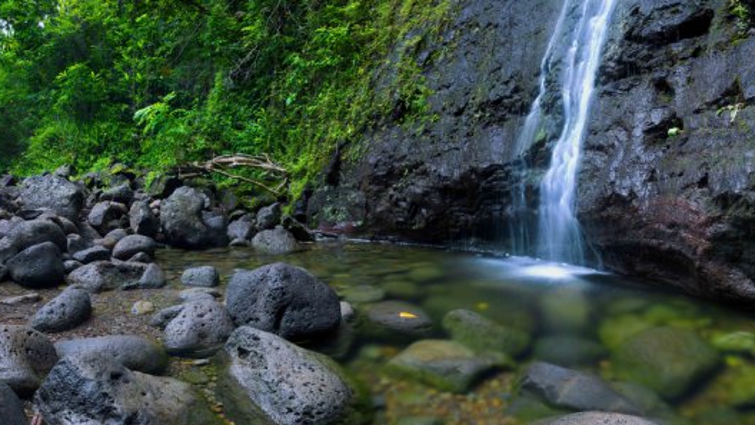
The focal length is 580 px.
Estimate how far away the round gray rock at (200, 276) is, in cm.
551.6
